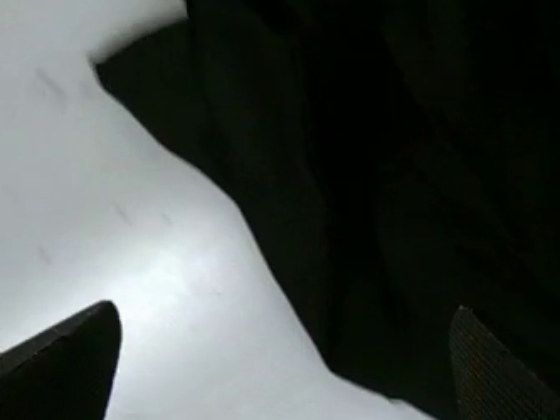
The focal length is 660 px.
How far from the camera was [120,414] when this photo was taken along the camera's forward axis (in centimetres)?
35.2

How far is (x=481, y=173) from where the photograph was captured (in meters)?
0.28

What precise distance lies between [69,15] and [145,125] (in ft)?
0.22

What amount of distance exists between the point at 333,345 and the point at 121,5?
20.2cm

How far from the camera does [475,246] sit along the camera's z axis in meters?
0.29

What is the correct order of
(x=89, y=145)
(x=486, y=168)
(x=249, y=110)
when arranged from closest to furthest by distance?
1. (x=486, y=168)
2. (x=249, y=110)
3. (x=89, y=145)

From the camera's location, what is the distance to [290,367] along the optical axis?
34.2cm

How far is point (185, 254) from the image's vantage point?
344 mm

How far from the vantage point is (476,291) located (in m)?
0.29

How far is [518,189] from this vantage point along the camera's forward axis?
0.904 feet

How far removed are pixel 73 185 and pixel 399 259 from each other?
0.17m

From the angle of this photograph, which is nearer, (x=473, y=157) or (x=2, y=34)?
(x=473, y=157)

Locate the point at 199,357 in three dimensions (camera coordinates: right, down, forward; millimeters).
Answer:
(-42, 77, 347)

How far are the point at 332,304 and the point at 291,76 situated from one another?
0.11 metres

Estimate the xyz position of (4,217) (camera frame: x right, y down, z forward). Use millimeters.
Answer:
(-145, 4, 352)

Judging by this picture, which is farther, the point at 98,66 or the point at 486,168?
the point at 98,66

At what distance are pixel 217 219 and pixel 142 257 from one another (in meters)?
0.04

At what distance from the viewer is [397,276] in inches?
12.17

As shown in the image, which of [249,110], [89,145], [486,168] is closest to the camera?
[486,168]

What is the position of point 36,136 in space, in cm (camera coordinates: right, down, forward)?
(-12.6, -3.8, 34.8)

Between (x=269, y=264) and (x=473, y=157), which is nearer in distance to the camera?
(x=473, y=157)

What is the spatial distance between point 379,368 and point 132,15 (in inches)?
8.55

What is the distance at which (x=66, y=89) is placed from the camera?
1.132 feet
